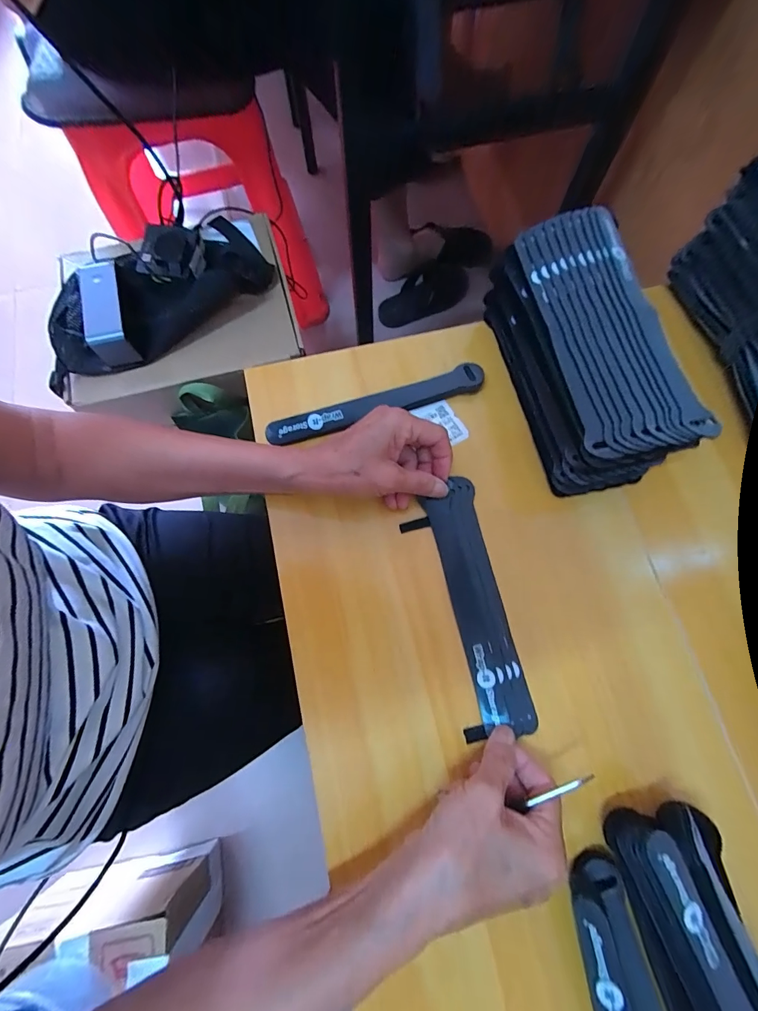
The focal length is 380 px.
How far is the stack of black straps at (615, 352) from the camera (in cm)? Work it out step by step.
Endpoints: (522, 233), (645, 473)
Real size ≈ 22.3 cm
Size in pixels = sqrt((645 - 522)^2 + (473 - 233)^2) = 270 px
Distance from the camera = focal length * real size / size in pixels = 380 * 22.3 / 270 = 31.4 cm
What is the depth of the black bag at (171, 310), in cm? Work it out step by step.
Endpoints: (48, 383), (262, 253)
Real size ≈ 34.6 cm
Size in pixels = sqrt((262 - 48)^2 + (383 - 253)^2) = 250 px
Distance from the camera = focal length * real size / size in pixels = 380 * 34.6 / 250 = 52.6 cm
